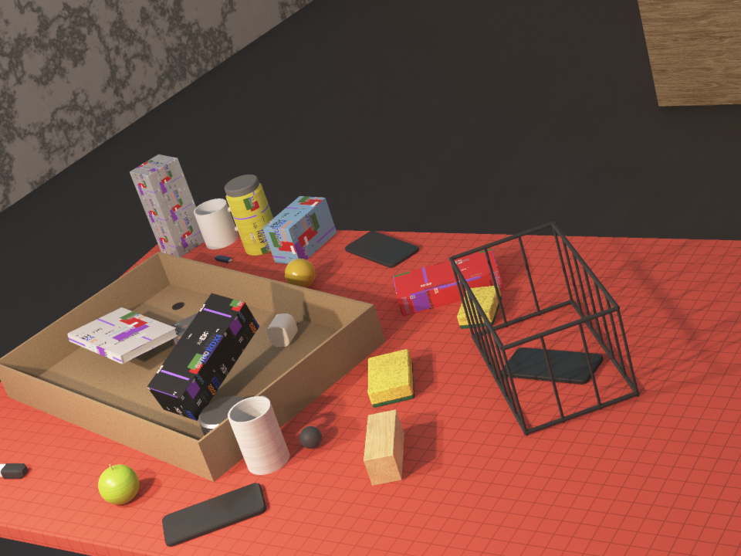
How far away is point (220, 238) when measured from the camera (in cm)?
292.2

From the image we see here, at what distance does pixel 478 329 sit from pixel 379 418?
218 mm

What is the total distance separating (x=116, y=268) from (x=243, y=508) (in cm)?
248.0

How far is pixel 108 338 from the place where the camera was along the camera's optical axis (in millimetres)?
2585

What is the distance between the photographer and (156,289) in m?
2.824

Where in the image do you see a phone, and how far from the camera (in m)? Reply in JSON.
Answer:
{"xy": [213, 514], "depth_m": 2.129}

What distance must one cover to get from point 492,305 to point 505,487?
0.457m

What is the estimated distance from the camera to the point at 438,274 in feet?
8.230

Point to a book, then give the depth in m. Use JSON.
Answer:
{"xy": [122, 335], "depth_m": 2.588}

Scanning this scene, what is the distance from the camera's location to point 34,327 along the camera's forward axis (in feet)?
14.093

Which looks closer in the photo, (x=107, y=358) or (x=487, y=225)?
(x=107, y=358)

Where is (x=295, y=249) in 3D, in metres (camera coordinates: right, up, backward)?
(-0.143, 0.055, -2.750)

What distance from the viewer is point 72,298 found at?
4398 mm

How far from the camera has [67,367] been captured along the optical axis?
2.664 m

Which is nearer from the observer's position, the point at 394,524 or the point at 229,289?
the point at 394,524

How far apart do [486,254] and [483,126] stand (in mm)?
2404

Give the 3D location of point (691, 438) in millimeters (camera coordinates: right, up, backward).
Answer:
(441, -220, -1986)

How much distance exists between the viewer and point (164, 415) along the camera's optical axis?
2.423m

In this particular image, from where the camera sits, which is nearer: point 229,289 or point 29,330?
point 229,289
